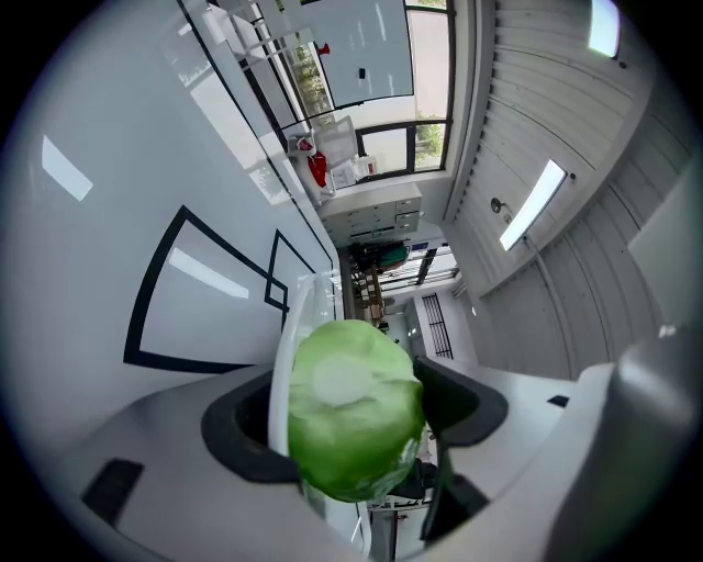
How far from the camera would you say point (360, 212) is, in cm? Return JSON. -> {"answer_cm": 258}
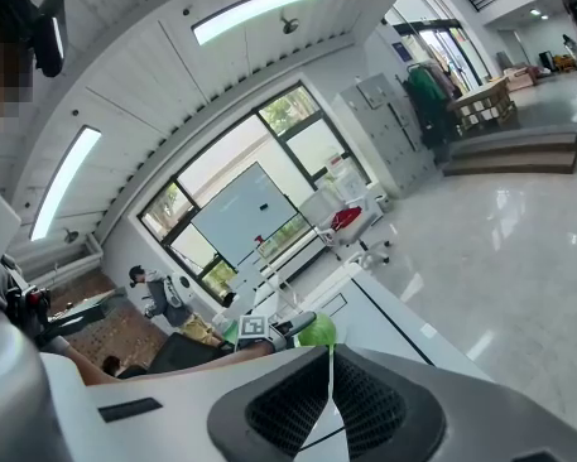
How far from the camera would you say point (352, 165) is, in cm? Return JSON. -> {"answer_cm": 317}
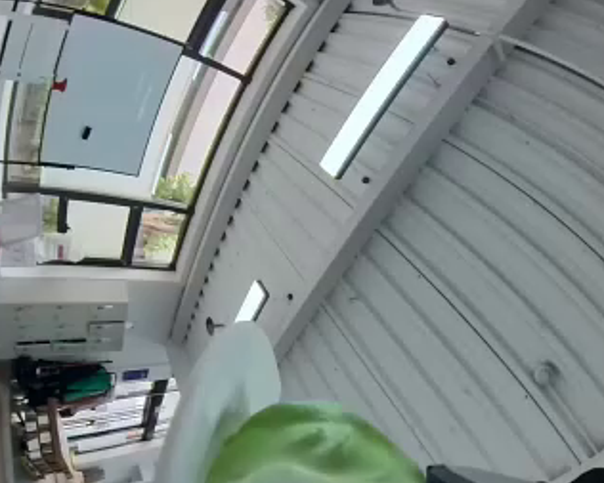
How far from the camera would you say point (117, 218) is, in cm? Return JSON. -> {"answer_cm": 324}
